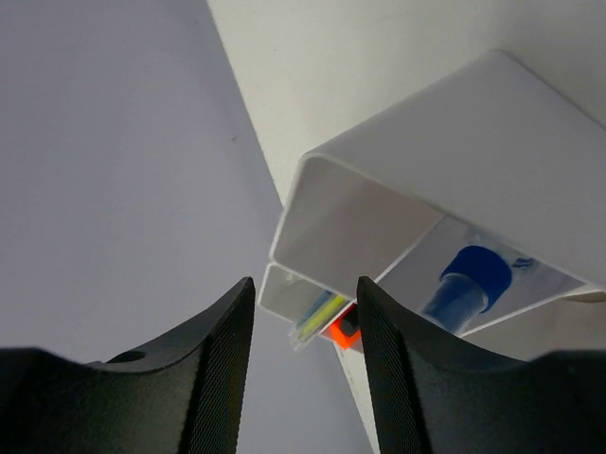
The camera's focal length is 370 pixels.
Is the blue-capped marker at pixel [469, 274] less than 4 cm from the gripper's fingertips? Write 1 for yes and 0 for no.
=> 0
